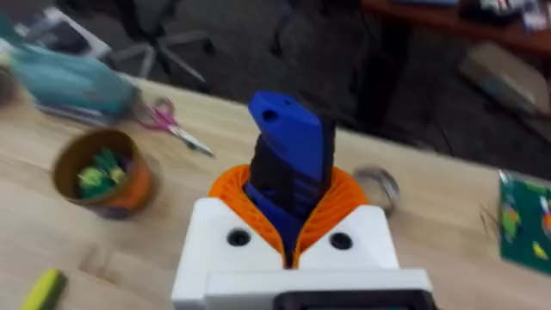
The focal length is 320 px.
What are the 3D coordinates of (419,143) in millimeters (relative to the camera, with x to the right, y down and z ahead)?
(774, -38, 1731)

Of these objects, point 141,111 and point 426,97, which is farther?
point 426,97

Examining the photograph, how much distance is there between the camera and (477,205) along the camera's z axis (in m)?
0.574

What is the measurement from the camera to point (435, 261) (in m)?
0.523

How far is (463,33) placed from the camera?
40.22 inches

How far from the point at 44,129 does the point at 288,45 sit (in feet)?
5.799

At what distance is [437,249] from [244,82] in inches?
66.10

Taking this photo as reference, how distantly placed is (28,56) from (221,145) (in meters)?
0.420

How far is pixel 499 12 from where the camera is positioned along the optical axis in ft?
3.149

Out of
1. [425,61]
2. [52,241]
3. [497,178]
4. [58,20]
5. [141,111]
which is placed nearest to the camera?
[52,241]

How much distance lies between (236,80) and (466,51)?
5.065 feet

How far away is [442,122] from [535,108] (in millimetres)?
484

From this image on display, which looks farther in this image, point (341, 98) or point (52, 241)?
point (341, 98)

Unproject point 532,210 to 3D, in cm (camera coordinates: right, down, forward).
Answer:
(45.1, 10.7, 55.9)

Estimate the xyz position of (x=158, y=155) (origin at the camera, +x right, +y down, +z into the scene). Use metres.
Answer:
(-0.246, 0.010, 0.644)

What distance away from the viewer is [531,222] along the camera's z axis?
54.8 centimetres

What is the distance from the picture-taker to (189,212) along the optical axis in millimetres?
575

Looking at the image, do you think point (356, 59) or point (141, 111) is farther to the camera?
point (356, 59)

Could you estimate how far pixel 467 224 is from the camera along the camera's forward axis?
0.556 m

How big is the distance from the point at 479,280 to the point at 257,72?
1.776 metres

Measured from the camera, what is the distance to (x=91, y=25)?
87.38 inches

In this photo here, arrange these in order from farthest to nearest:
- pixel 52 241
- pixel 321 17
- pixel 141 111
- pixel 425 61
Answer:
pixel 321 17
pixel 425 61
pixel 141 111
pixel 52 241

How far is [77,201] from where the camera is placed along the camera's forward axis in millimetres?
484
